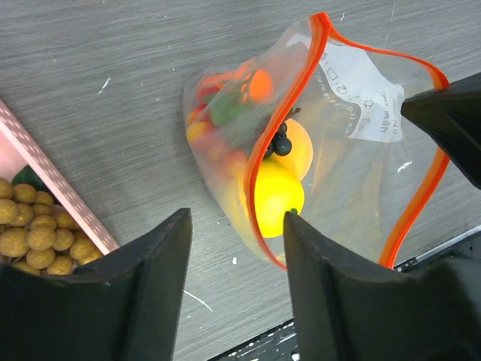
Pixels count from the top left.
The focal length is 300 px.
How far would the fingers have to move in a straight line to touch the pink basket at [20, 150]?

21.5 centimetres

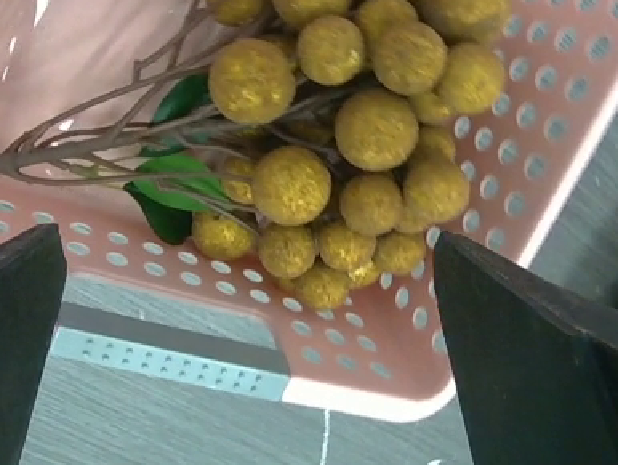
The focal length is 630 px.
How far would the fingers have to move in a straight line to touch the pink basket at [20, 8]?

14.0 centimetres

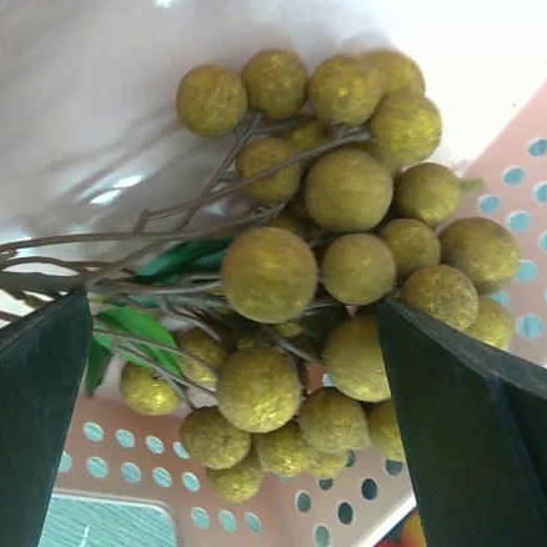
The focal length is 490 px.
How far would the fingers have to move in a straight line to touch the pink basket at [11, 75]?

9.2 centimetres

